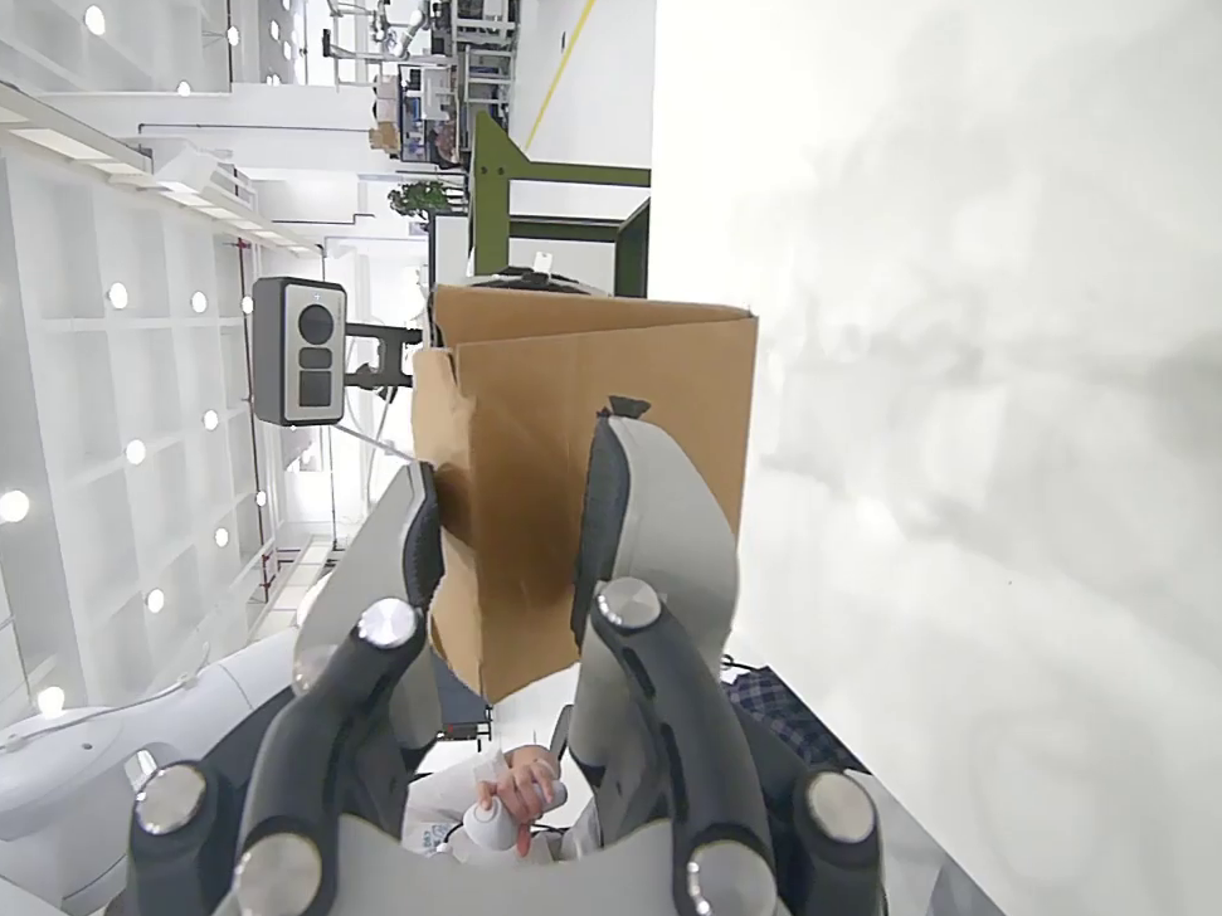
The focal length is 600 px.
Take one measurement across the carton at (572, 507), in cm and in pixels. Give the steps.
Actual size ~ 8.8 cm
Opposite edges: (559, 670), (590, 296)
Apparent size = sqrt((590 - 559)**2 + (670 - 296)**2) = 375 px
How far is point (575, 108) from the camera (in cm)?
295.1
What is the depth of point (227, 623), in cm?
618.9
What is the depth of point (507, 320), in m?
0.133
